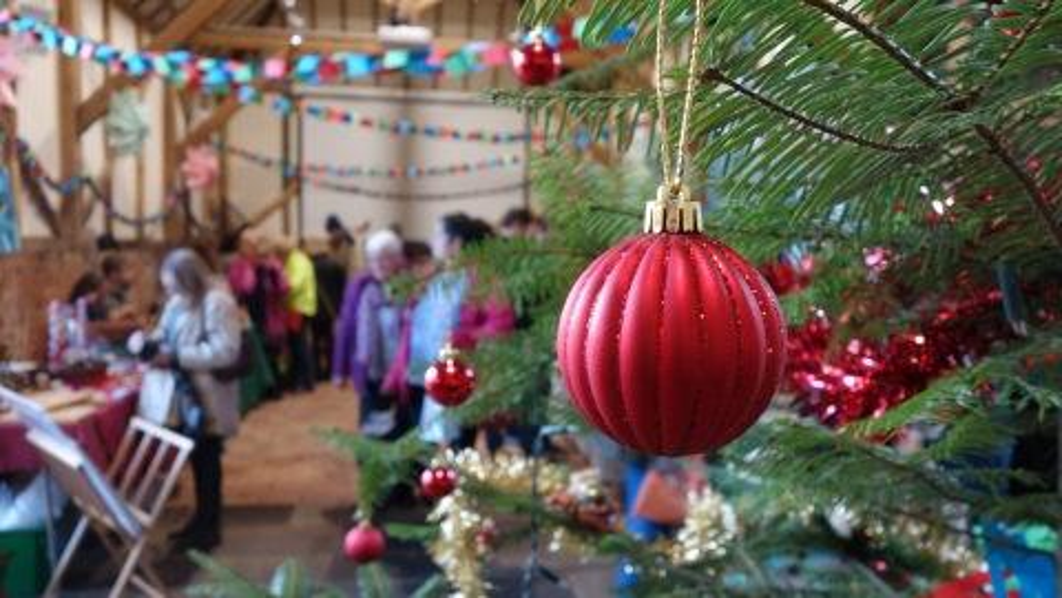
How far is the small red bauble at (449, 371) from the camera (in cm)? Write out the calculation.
Edge pixels: (457, 351), (428, 394)
Real size ≈ 5.8 cm
Apparent size = √((457 - 428)² + (394 - 351)²) = 52 px
Focal length ≈ 960 px
Depth = focal length × real size / apparent size = 960 × 5.8 / 52 = 107.1 cm
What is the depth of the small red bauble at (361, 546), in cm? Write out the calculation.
Edge pixels: (343, 544), (385, 544)
Real size ≈ 6.3 cm
Apparent size = 385 - 343 = 42 px
Depth = focal length × real size / apparent size = 960 × 6.3 / 42 = 144.0 cm
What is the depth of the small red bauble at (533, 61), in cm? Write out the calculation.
Edge pixels: (511, 61), (561, 61)
Real size ≈ 5.2 cm
Apparent size = 561 - 511 = 50 px
Depth = focal length × real size / apparent size = 960 × 5.2 / 50 = 99.8 cm
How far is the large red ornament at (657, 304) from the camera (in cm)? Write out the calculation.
Edge pixels: (749, 262), (596, 428)
Real size ≈ 9.9 cm
Apparent size = √((749 - 596)² + (428 - 262)²) = 226 px
Depth = focal length × real size / apparent size = 960 × 9.9 / 226 = 42.1 cm
